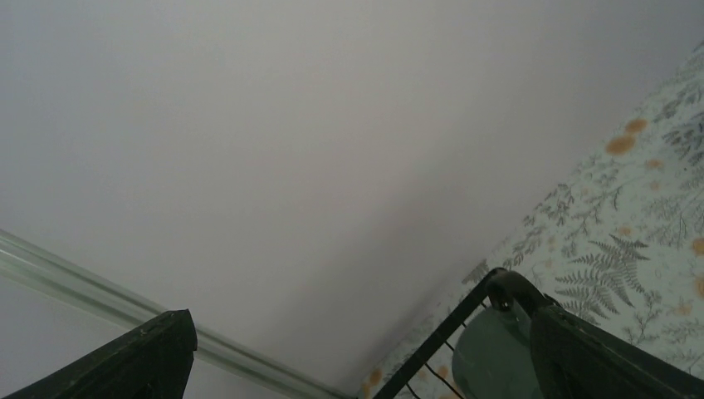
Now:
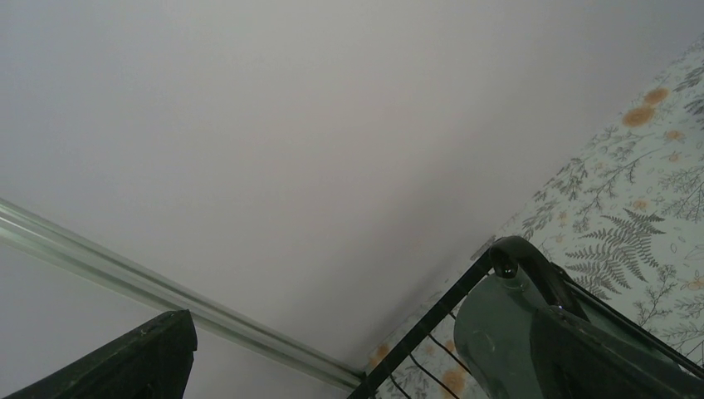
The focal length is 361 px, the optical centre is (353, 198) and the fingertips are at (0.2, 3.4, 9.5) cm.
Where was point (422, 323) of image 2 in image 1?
[419, 353]
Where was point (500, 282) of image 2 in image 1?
[496, 315]
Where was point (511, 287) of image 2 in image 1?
[508, 320]
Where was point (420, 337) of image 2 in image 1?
[417, 366]
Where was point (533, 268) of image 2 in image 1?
[528, 299]
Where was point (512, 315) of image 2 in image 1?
[510, 349]
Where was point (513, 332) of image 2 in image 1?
[512, 365]
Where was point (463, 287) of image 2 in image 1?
[459, 316]
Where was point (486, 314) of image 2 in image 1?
[484, 348]
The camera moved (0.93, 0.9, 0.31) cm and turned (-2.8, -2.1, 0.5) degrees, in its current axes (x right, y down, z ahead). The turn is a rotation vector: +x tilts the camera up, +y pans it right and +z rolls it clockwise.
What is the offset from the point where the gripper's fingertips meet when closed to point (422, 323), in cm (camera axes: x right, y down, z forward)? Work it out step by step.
Same point in image 1: (419, 353)
Lens distortion: small, but there's too little parallax to triangulate reliably
Depth by eye ≈ 31.2 cm
Right of the camera = (x − centre x) × depth / focal length = (422 − 353) × 31.2 / 361 = 6.0 cm
Down from the camera = (y − centre y) × depth / focal length = (323 − 198) × 31.2 / 361 = 10.8 cm
From the fingertips = (right, down, depth) − fingertips = (6.0, 10.8, 31.2) − (0.2, 3.4, 9.5) = (5.8, 7.4, 21.7) cm
Between the fingers? no
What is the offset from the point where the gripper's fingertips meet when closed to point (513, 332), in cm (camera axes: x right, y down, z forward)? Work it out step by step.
Same point in image 1: (512, 365)
Lens distortion: small
With the camera's turn undone = (512, 365) rotated by (2.8, 2.1, -0.5) degrees = (526, 345)
Shift in x = 526 − 513 = 13 px
Pixels from centre = 526 − 353 = 173 px
Depth = (focal length × move right − pixels from centre × move ahead) / shift = (361 × 0.93 − 173 × 0.31) / 13 = (335.73 − 53.63) / 13 = 282.1 / 13 = 21.7 cm
Right of the camera = (x − centre x) × depth / focal length = (513 − 353) × 21.7 / 361 = 9.6 cm
Down from the camera = (y − centre y) × depth / focal length = (332 − 198) × 21.7 / 361 = 8.1 cm
From the fingertips = (right, down, depth) − fingertips = (9.6, 8.1, 21.7) − (0.2, 3.4, 9.5) = (9.4, 4.7, 12.2) cm
Between the fingers? no
